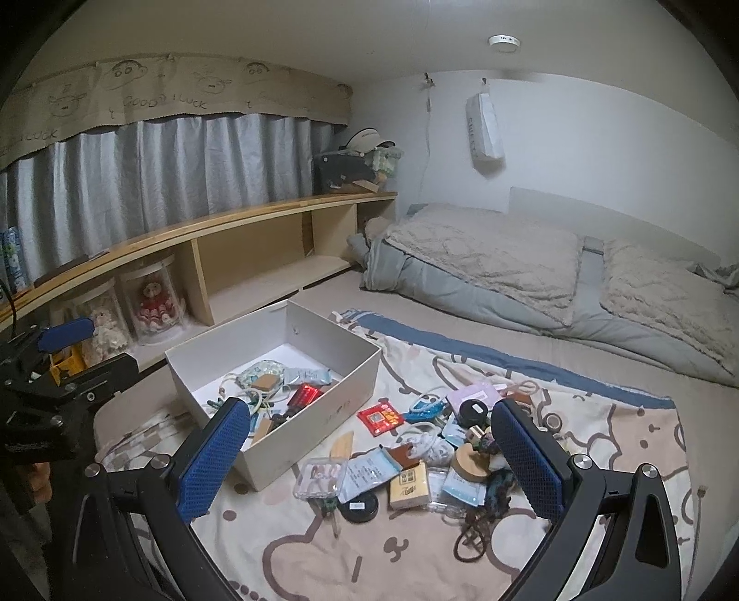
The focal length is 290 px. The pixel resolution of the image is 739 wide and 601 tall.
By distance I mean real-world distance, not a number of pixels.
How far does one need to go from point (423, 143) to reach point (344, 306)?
0.88m

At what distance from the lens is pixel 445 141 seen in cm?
108.5

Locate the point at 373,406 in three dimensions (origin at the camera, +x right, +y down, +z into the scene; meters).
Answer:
(0.003, 0.163, 0.512)

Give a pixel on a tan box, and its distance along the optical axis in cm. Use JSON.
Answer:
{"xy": [409, 490], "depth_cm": 32.4}

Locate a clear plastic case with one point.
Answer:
(320, 476)

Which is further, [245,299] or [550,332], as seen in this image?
[245,299]

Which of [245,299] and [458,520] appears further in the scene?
[245,299]

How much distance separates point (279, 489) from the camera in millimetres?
346

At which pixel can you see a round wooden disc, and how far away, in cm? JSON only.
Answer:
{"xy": [470, 462], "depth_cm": 35.5}

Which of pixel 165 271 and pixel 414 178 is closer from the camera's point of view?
pixel 165 271

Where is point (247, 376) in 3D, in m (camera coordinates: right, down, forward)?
(-0.250, 0.117, 0.527)

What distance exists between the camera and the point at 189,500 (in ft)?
0.19

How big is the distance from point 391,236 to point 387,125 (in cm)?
70.8

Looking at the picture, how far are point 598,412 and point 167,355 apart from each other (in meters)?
0.82

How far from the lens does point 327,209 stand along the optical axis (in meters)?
1.16

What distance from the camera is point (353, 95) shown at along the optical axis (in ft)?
3.89

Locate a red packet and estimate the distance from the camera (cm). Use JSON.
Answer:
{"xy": [380, 416], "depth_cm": 49.0}

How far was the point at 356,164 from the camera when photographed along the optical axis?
1.13m

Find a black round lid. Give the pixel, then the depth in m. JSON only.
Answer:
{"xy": [358, 501], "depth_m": 0.324}

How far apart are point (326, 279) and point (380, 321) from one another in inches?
15.25

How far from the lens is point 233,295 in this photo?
0.89 m

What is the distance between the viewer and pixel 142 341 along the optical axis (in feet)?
1.96
